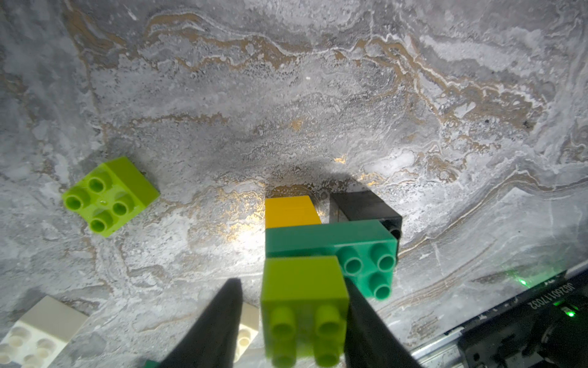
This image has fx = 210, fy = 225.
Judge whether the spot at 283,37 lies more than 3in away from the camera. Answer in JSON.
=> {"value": true}
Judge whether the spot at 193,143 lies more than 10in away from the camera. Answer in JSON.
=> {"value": false}
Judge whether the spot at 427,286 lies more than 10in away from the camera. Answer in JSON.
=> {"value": false}
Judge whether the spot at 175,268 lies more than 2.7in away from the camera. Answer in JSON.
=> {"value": true}
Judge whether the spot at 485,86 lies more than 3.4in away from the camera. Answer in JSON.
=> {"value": true}
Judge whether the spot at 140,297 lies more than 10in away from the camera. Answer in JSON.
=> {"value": false}
